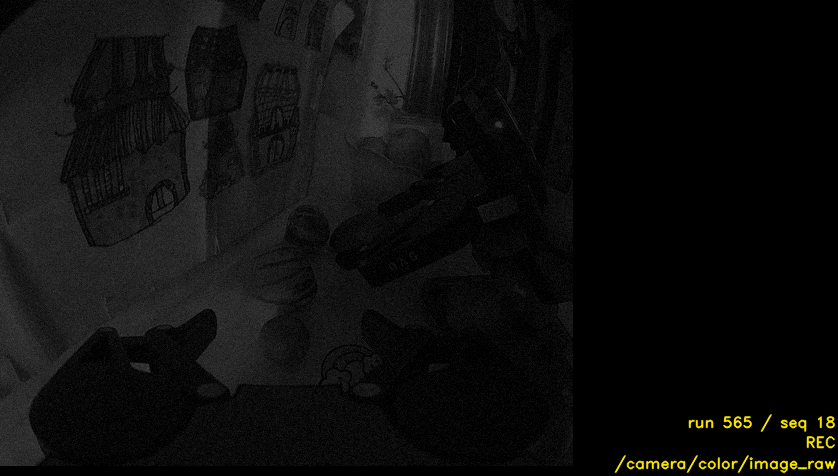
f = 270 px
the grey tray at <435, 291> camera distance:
234 millimetres.
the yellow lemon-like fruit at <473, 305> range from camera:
170 millimetres.
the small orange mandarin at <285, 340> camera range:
158 millimetres.
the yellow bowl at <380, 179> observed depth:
323 millimetres.
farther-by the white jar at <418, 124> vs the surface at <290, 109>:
60 millimetres.
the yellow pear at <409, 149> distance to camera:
266 millimetres.
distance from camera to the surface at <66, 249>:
98 millimetres.
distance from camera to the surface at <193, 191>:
161 millimetres.
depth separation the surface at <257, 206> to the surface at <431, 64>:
99 millimetres.
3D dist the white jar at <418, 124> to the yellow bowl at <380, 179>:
94 millimetres.
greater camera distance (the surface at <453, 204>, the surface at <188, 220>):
The surface at <188, 220>.
